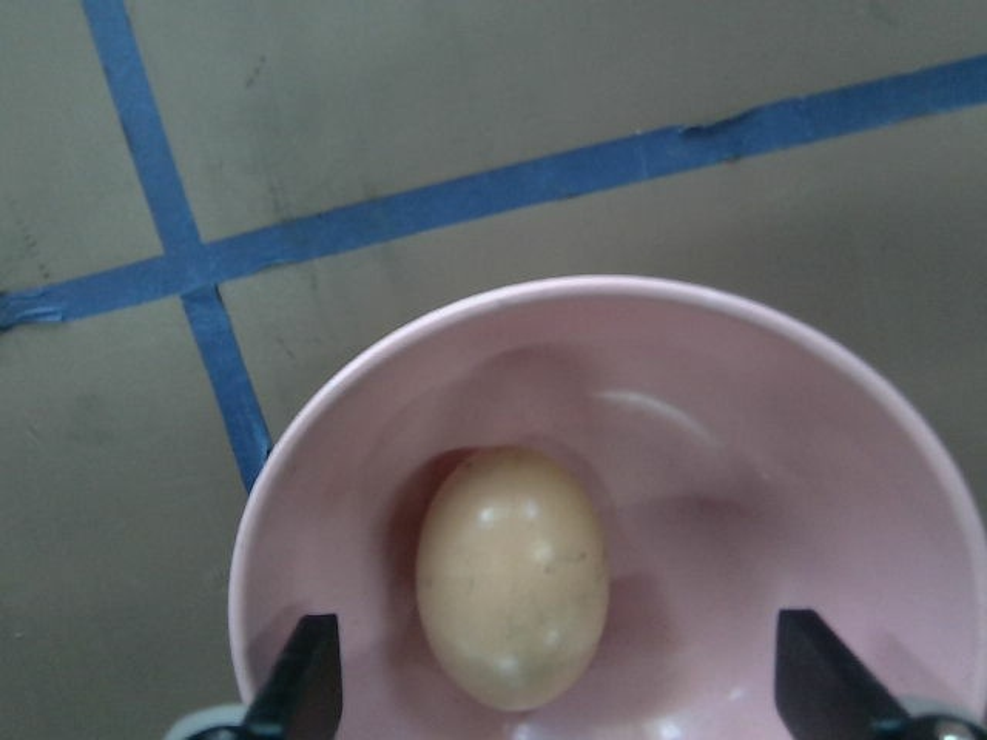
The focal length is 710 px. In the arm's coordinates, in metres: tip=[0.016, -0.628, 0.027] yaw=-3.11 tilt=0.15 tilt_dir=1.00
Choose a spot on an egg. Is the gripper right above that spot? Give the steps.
Egg: at (509, 575)
Going straight down, the gripper lands at: (552, 628)
Error right in the image ≈ -0.008 m
Error up in the image ≈ 0.017 m
Image right, in the arm's axes = (cos(yaw), sin(yaw)) = (cos(-3.11), sin(-3.11)) = (-1.000, -0.032)
Image up, in the arm's axes = (-sin(yaw), cos(yaw)) = (0.032, -1.000)
Move = error right × image right + error up × image up = -0.008 × (-1.000, -0.032) + 0.017 × (0.032, -1.000) = (0.009, -0.017) m
Goal = tip + move = (0.016, -0.628) + (0.009, -0.017) = (0.025, -0.645) m
Length of the move = √(0.009² + (-0.017)²) = 0.019 m
Lined up (within 0.02 m)? 0.019 < 0.02, so yes
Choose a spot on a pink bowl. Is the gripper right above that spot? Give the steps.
Pink bowl: at (741, 433)
Going straight down, the gripper lands at: (552, 628)
Error right in the image ≈ 0.040 m
Error up in the image ≈ 0.044 m
Image right, in the arm's axes = (cos(yaw), sin(yaw)) = (cos(-3.11), sin(-3.11)) = (-1.000, -0.032)
Image up, in the arm's axes = (-sin(yaw), cos(yaw)) = (0.032, -1.000)
Move = error right × image right + error up × image up = 0.040 × (-1.000, -0.032) + 0.044 × (0.032, -1.000) = (-0.039, -0.045) m
Goal = tip + move = (0.016, -0.628) + (-0.039, -0.045) = (-0.023, -0.673) m
Length of the move = √((-0.039)² + (-0.045)²) = 0.060 m
Lined up (within 0.02 m)? 0.060 ≥ 0.02, so no
